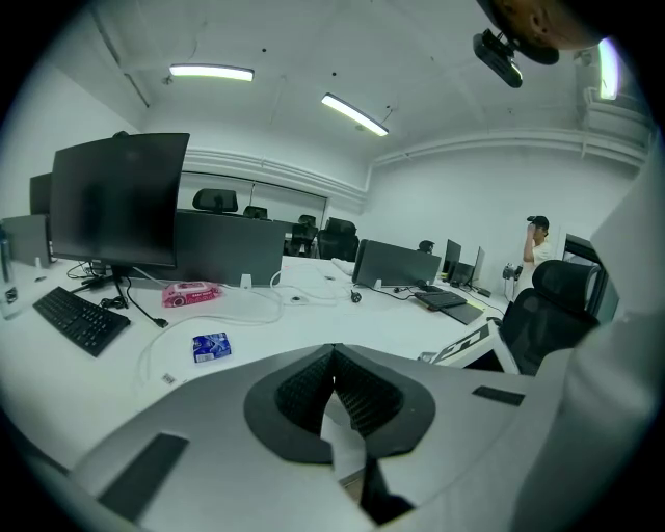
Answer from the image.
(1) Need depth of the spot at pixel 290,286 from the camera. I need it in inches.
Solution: 25.7 inches
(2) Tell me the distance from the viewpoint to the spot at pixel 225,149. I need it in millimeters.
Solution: 2164 millimeters
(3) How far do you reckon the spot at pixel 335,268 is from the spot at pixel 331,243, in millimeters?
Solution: 560 millimeters
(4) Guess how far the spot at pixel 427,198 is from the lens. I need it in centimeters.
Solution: 248.2 centimeters
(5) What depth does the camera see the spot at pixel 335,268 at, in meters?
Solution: 1.134 meters
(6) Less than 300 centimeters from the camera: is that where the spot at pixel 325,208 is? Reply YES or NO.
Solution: NO
